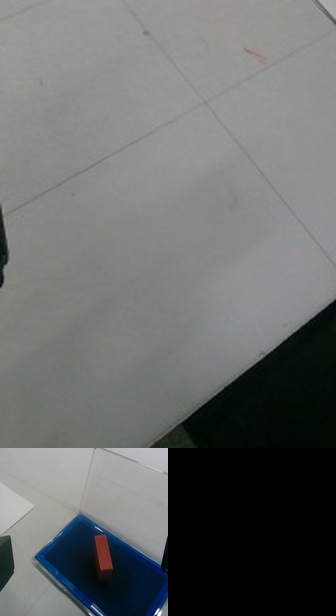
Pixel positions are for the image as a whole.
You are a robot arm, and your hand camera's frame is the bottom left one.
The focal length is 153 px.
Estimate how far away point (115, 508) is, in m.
0.224
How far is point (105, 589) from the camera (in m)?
0.154
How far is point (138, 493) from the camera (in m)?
0.234
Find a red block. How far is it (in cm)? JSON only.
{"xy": [104, 557], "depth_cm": 12.9}
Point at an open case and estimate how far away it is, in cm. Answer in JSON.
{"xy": [72, 541], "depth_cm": 18.5}
